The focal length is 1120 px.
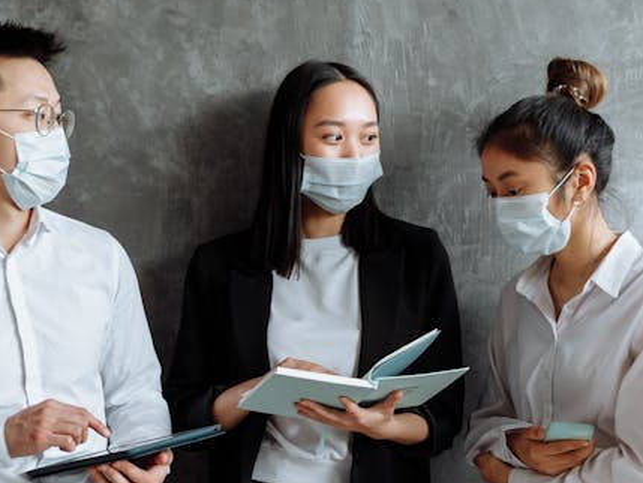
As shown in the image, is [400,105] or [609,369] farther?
[400,105]

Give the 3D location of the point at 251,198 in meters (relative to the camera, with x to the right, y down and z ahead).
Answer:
(-0.17, -0.10, 2.66)

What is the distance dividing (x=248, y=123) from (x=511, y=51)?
2.08 feet

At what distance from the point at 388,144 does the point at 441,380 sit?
0.71 meters

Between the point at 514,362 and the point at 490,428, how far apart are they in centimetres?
14

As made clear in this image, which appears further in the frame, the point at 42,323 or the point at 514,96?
the point at 514,96

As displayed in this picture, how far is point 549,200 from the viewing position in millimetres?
2128

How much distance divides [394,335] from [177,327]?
2.06 feet

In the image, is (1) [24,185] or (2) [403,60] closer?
(1) [24,185]

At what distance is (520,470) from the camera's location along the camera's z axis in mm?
2172

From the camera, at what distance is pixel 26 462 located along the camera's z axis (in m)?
2.09

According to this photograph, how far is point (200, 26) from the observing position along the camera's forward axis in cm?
263

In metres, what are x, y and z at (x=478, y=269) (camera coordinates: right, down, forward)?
(0.37, 0.07, 2.62)

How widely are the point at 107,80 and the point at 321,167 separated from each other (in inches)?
26.0

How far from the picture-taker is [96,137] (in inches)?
105

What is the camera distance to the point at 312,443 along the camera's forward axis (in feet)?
7.58

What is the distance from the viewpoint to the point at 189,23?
8.62 feet

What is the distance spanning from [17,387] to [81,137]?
797 mm

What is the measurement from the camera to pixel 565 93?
2.26m

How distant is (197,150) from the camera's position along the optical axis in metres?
2.66

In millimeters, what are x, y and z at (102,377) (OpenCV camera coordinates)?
(-446, 277, 2295)
